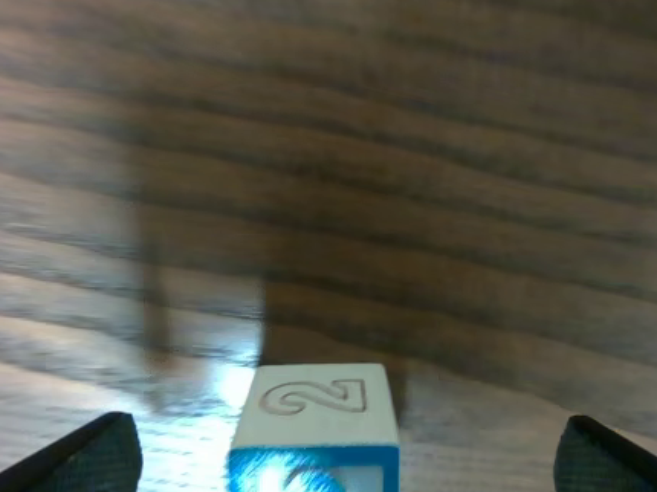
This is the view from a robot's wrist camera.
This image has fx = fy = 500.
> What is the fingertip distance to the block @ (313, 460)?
roughly 0.015 meters
